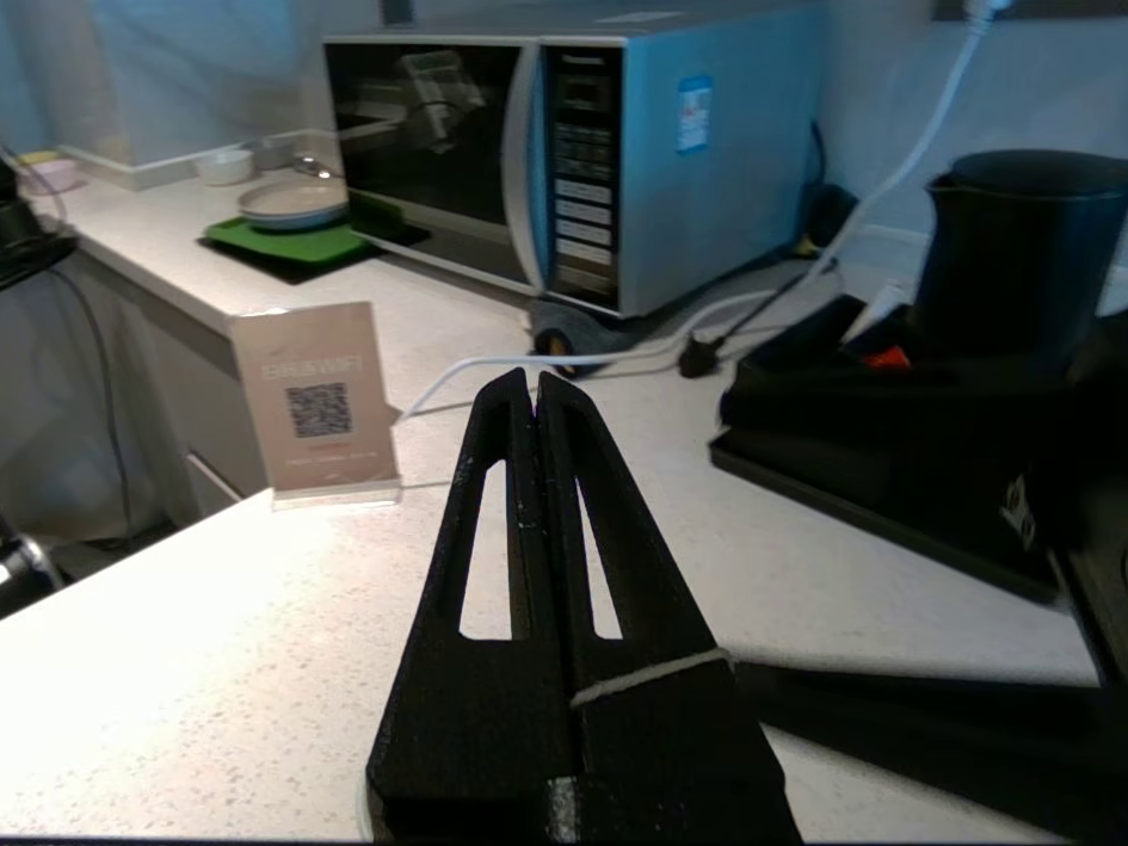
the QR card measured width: 10.1 centimetres
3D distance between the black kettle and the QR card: 52.3 centimetres
